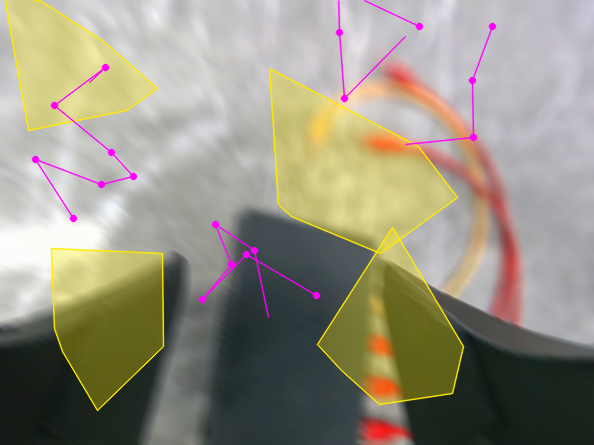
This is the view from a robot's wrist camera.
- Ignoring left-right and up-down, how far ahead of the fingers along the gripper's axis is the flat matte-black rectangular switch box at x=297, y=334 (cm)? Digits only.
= 1
